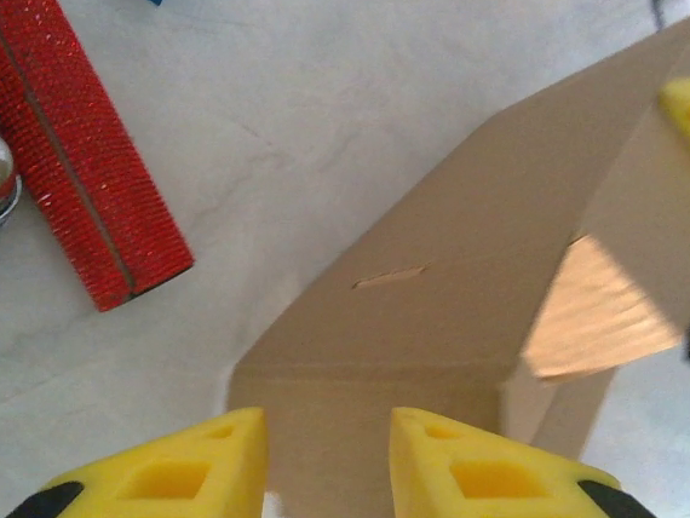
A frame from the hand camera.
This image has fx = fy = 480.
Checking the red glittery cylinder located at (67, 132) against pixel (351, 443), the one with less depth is pixel (351, 443).
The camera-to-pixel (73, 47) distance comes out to 15.8cm.
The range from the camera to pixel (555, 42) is 43.9cm.
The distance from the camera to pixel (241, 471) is 6.9cm.
